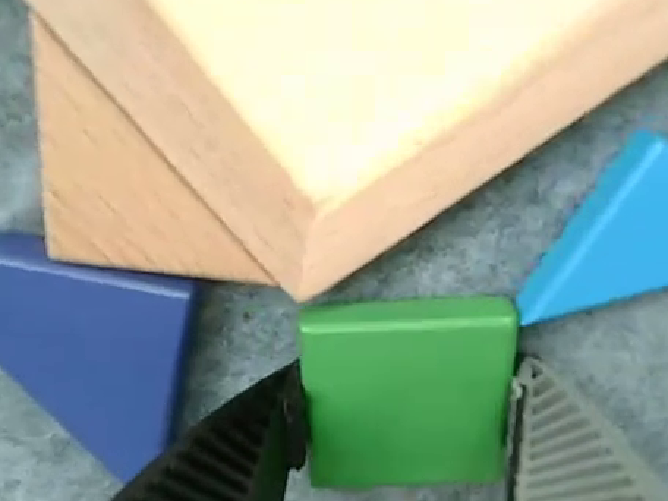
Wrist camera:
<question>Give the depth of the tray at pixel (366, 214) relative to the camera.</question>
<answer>0.097 meters</answer>
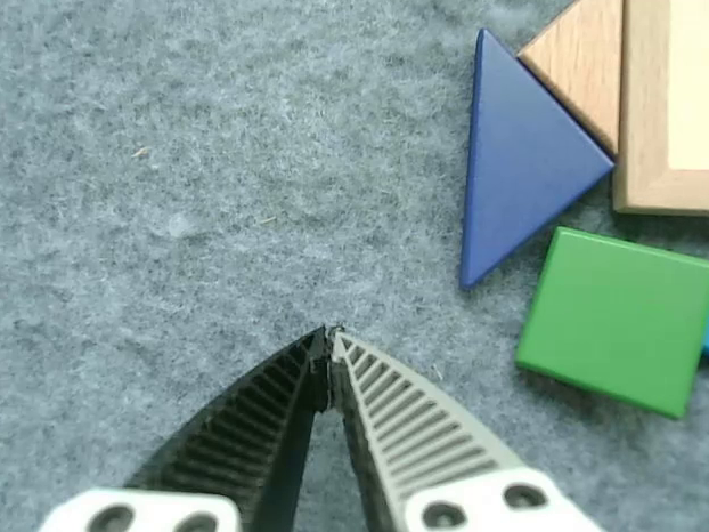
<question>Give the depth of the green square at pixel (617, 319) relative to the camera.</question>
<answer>0.115 meters</answer>
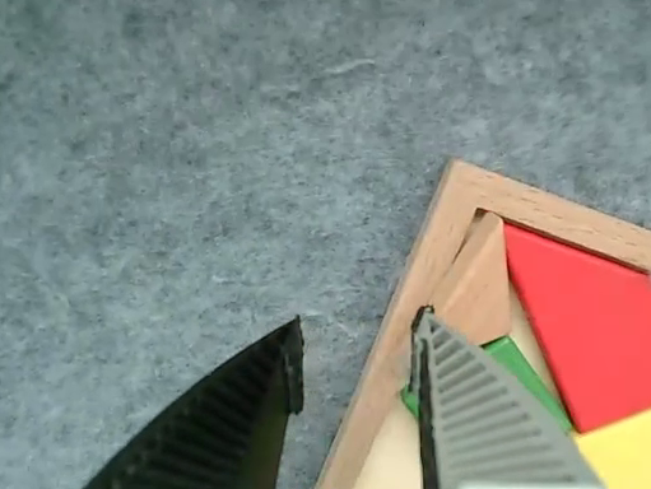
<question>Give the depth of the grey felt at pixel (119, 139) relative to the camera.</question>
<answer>0.158 meters</answer>
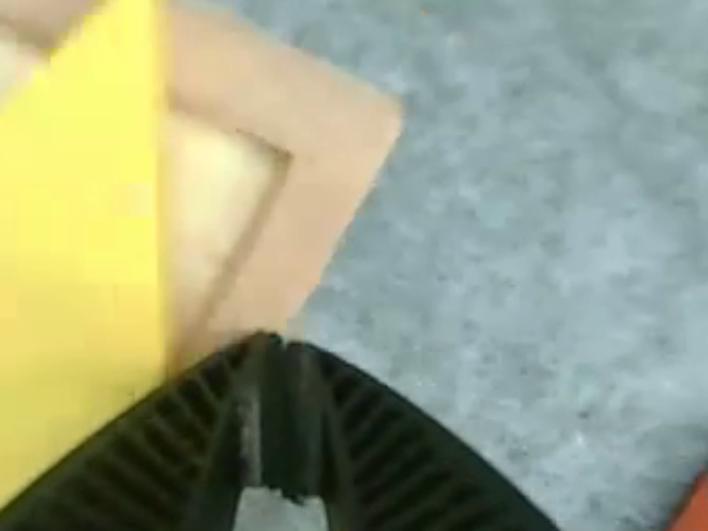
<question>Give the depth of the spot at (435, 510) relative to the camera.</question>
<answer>0.096 meters</answer>
